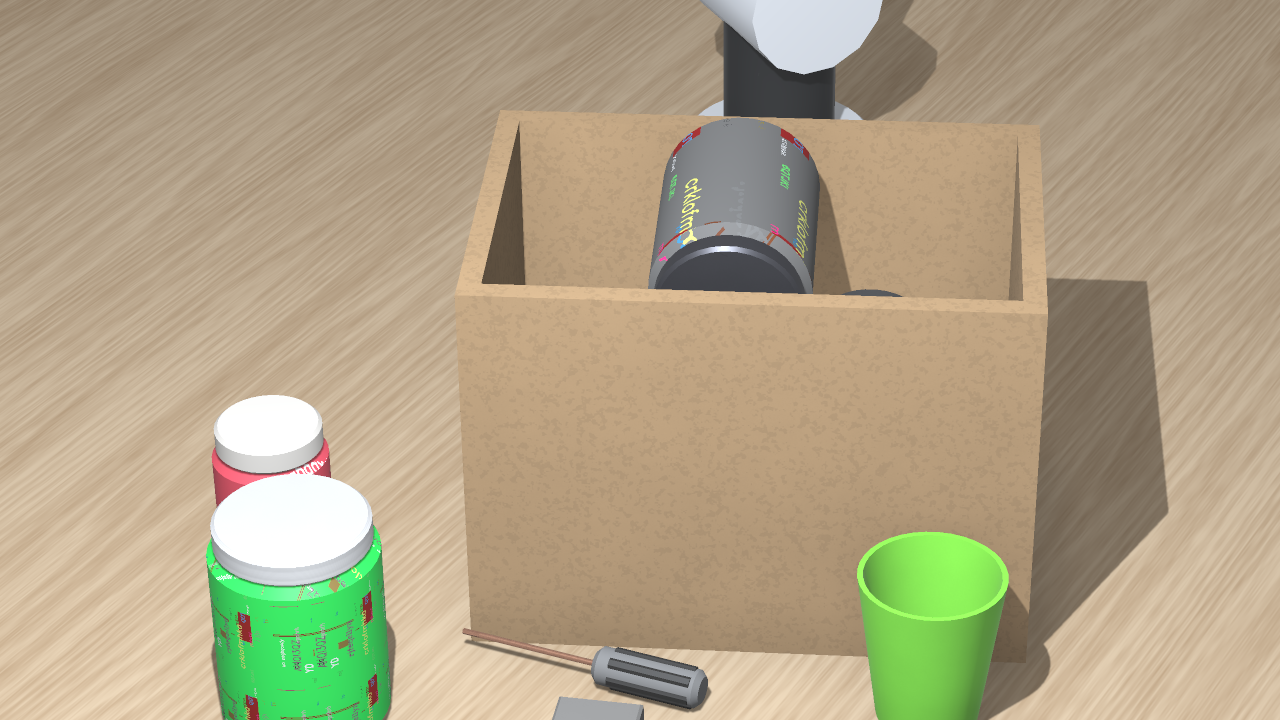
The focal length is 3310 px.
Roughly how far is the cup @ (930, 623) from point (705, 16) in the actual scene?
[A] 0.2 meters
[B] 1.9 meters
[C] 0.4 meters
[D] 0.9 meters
D
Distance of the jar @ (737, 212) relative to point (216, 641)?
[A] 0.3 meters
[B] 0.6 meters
A
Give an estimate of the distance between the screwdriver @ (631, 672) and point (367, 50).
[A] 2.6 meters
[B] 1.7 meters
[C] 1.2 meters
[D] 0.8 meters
D
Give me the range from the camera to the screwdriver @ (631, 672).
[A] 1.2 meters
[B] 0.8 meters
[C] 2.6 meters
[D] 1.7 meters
D
